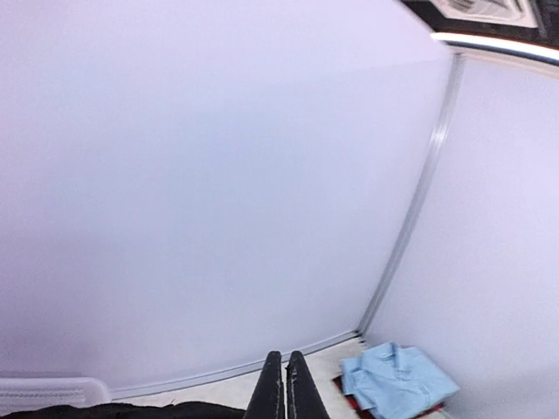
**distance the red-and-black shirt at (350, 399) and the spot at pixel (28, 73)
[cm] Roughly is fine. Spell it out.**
ninety-two centimetres

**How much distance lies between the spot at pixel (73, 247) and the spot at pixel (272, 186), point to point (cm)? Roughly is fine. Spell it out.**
thirty-six centimetres

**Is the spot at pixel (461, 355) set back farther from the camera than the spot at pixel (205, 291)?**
yes

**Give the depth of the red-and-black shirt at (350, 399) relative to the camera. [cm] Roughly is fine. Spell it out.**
sixty-eight centimetres

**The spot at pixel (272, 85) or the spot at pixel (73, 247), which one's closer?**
the spot at pixel (73, 247)

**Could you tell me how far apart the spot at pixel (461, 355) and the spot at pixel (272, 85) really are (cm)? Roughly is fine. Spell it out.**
eighty-four centimetres

